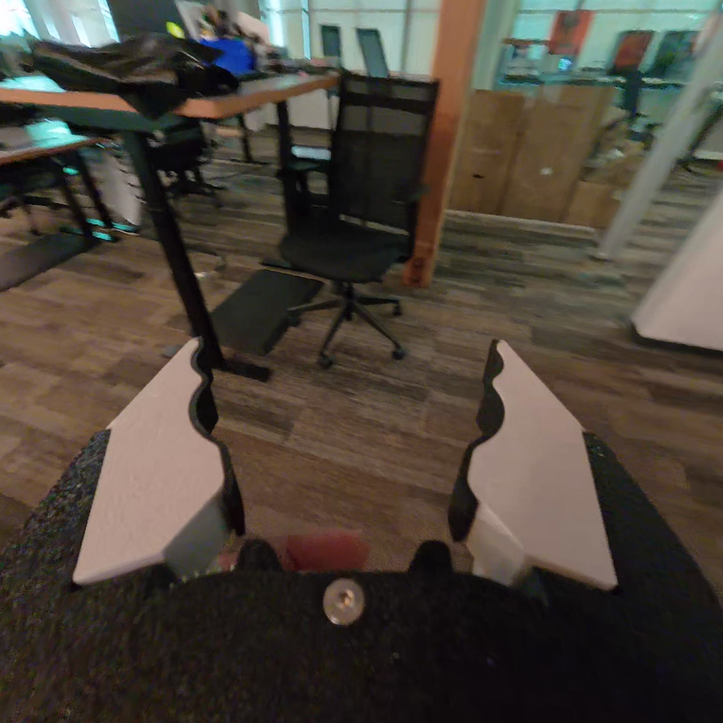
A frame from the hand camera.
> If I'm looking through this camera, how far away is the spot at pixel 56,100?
35.5 inches.
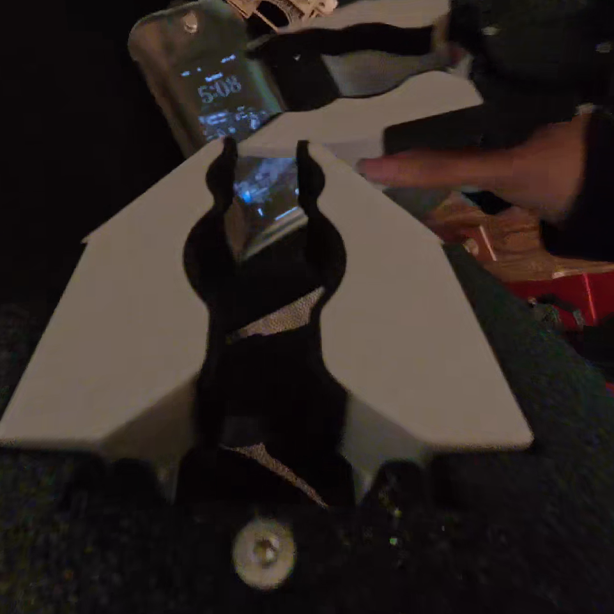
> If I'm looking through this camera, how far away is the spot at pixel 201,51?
15.4 inches.
